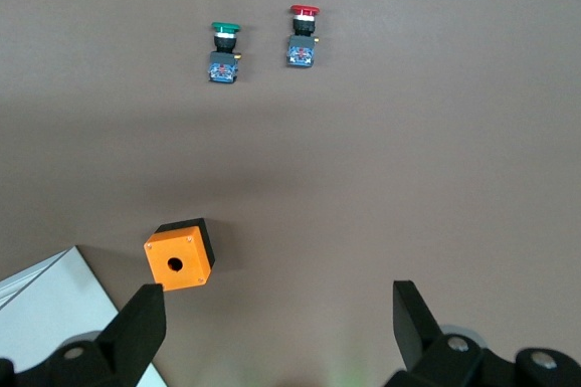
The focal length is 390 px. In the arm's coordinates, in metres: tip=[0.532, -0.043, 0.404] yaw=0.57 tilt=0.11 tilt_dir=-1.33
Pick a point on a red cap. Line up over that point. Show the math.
Red cap: pixel (310, 10)
Going straight down, the gripper lands at: (304, 127)
Offset right in the image ≈ 0.009 m
Offset up in the image ≈ 0.159 m
Image right, in the arm's axes = (cos(yaw), sin(yaw)) = (cos(0.57), sin(0.57)) = (0.842, 0.540)
Image up, in the arm's axes = (-sin(yaw), cos(yaw)) = (-0.540, 0.842)
Move = offset right · image right + offset up · image up = 0.009 · (0.842, 0.540) + 0.159 · (-0.540, 0.842) = (-0.078, 0.139) m
Goal = tip + move = (0.532, -0.043) + (-0.078, 0.139) = (0.454, 0.096) m
Length of the move = √((-0.078)² + 0.139²) = 0.159 m
Lined up before moving (within 0.02 m)? 0.159 ≥ 0.02, so no
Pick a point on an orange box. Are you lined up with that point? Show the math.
Orange box: pixel (178, 250)
Going straight down, the gripper lands at: (304, 127)
Offset right in the image ≈ -0.179 m
Offset up in the image ≈ -0.166 m
Image right, in the arm's axes = (cos(yaw), sin(yaw)) = (cos(0.57), sin(0.57)) = (0.842, 0.540)
Image up, in the arm's axes = (-sin(yaw), cos(yaw)) = (-0.540, 0.842)
Move = offset right · image right + offset up · image up = -0.179 · (0.842, 0.540) + (-0.166) · (-0.540, 0.842) = (-0.061, -0.236) m
Goal = tip + move = (0.532, -0.043) + (-0.061, -0.236) = (0.471, -0.279) m
Length of the move = √((-0.061)² + (-0.236)²) = 0.244 m
Lined up (within 0.02 m)? 0.244 ≥ 0.02, so no
